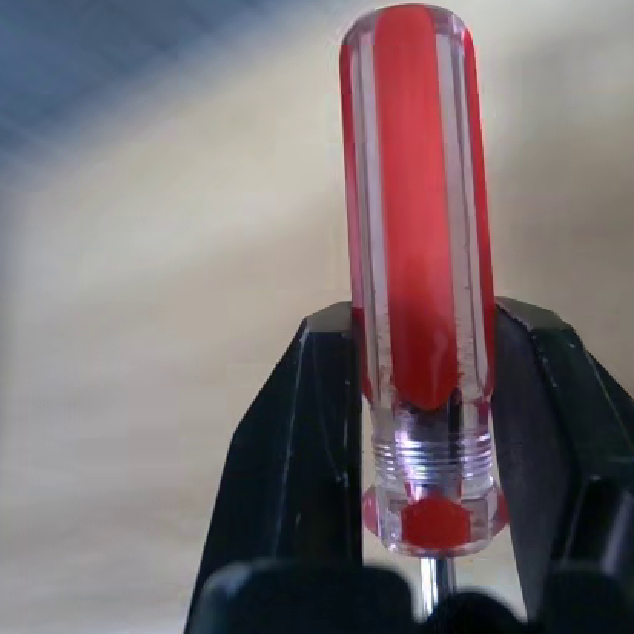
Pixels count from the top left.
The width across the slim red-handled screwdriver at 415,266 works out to 2 cm.
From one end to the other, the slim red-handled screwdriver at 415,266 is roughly 9 cm.
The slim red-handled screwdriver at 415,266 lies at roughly 9 cm from the camera.
